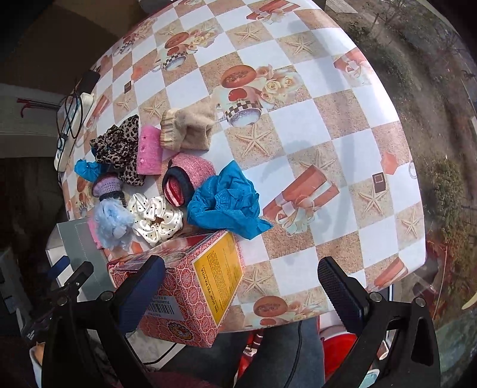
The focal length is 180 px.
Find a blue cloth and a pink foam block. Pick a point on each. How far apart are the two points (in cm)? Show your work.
Blue cloth: at (226, 201), depth: about 19.8 cm
Pink foam block: at (149, 151), depth: about 22.5 cm
Offset across the image: about 13.0 cm
Depth offset = 22.5 - 19.8 = 2.7 cm
Straight-line distance = sqrt(offset across the image^2 + depth offset^2) = sqrt(13.0^2 + 2.7^2) = 13.3 cm
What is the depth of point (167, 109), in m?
0.251
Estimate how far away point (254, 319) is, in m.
0.255
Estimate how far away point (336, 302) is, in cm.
7.9
